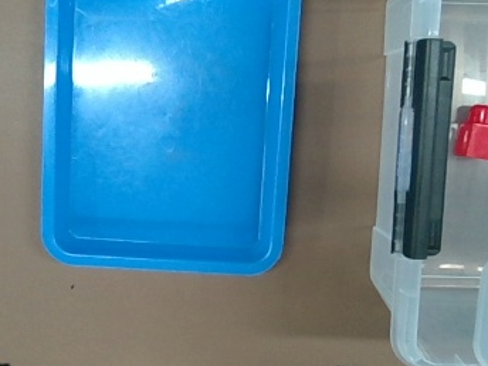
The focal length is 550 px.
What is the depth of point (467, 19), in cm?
59.4
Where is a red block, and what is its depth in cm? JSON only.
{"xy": [478, 132], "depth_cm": 57.5}
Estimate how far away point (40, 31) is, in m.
0.595
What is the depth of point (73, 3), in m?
0.587
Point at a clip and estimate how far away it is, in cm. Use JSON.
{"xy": [427, 149], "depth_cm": 43.9}
